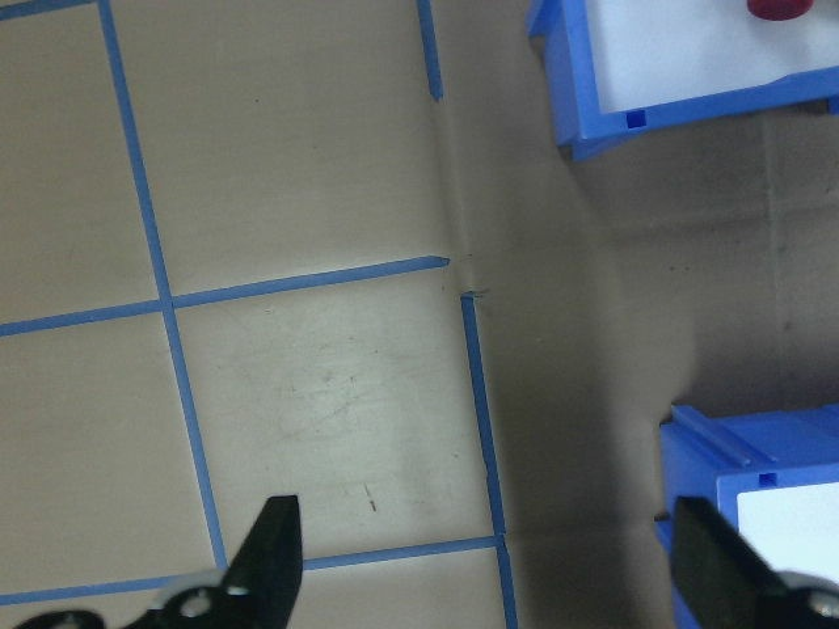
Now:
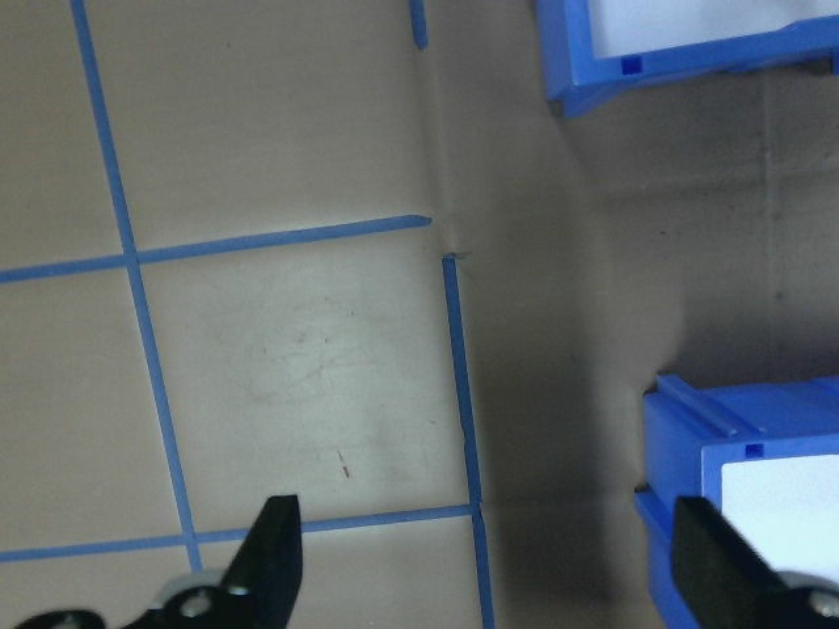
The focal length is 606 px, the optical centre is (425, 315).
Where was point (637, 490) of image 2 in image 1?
[657, 519]
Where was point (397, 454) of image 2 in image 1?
[422, 486]
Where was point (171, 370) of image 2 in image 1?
[203, 409]
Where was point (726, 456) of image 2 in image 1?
[741, 486]
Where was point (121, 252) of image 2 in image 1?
[157, 297]
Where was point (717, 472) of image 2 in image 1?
[733, 502]
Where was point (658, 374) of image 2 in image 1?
[673, 404]
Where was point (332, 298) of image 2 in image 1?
[356, 337]
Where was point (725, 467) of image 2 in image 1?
[740, 496]
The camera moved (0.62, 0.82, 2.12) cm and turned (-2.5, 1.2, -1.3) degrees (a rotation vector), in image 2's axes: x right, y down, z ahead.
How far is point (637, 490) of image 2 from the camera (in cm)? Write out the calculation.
Match in image 1: (657, 519)
Lens distortion: small
Corrected for the turn = (657, 519) rotated by (2.5, -1.2, 1.3) degrees = (635, 493)
Disparity in y = 493 − 490 = 3 px, too small to triangulate
Estimated depth ≈ 49.0 cm
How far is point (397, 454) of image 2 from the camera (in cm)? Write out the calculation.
Match in image 1: (422, 486)
Lens distortion: small
Corrected for the turn = (422, 486) rotated by (2.5, -1.2, 1.3) degrees = (406, 458)
Disparity in x = 406 − 397 = 9 px, too small to triangulate
Estimated depth ≈ 49.1 cm
